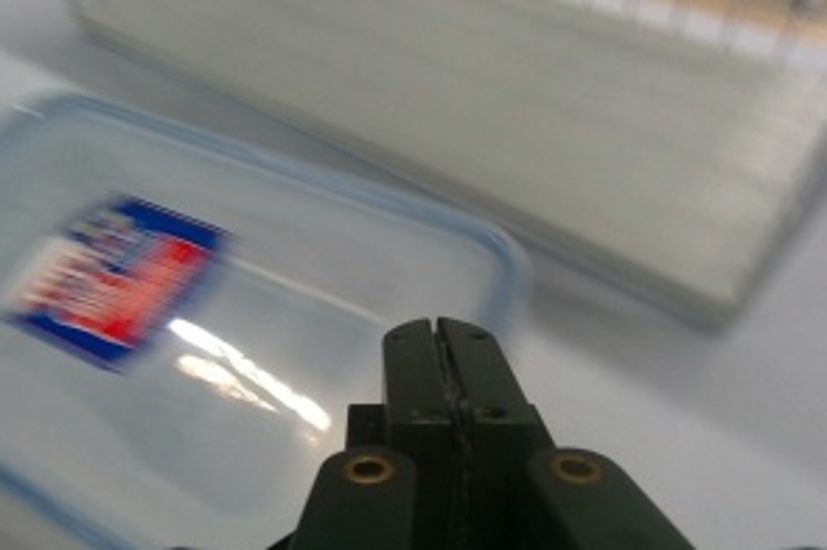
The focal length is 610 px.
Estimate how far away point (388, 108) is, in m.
0.295
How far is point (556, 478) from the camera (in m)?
0.072
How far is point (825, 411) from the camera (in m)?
0.212
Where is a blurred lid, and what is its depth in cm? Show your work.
Pixel: (155, 324)
Opposite edges: (23, 500), (256, 149)
Size in pixels = √((256 - 23)² + (500 - 149)²) = 421 px
Physical size ≈ 18.2 cm
Depth = focal length · physical size / size in pixels = 610 · 18.2 / 421 = 26.4 cm
